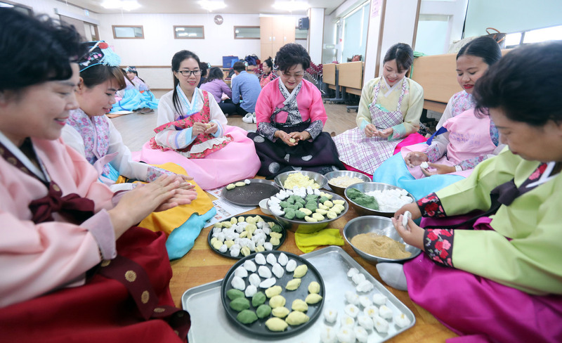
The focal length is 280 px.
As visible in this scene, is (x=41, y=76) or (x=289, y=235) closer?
(x=41, y=76)

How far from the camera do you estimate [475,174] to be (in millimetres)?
1159

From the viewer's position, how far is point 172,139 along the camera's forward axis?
2.12m

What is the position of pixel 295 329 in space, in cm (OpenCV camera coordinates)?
(5, 50, 89)

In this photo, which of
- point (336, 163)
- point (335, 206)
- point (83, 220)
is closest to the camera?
point (83, 220)

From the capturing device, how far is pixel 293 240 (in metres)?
1.46

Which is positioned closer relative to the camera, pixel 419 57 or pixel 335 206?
pixel 335 206

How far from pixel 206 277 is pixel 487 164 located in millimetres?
1271

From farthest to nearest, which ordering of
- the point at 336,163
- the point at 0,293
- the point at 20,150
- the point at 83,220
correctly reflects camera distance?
the point at 336,163 → the point at 83,220 → the point at 20,150 → the point at 0,293

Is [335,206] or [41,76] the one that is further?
[335,206]

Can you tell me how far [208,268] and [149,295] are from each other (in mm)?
462

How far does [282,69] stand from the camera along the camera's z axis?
7.13 ft

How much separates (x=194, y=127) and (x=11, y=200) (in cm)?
143

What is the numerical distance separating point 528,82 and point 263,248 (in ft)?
3.63

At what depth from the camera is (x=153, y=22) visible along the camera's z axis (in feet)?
35.2

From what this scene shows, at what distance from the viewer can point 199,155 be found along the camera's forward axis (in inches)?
87.4

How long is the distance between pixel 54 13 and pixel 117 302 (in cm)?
1095

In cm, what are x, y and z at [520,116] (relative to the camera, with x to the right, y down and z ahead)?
(64, -15, 75)

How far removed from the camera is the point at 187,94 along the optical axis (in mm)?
2266

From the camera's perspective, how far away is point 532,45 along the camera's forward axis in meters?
0.77

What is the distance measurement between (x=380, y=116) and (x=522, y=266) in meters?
1.85

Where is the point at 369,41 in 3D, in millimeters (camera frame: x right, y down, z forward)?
(1522, -2232, 4809)

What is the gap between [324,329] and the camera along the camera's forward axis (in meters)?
0.90
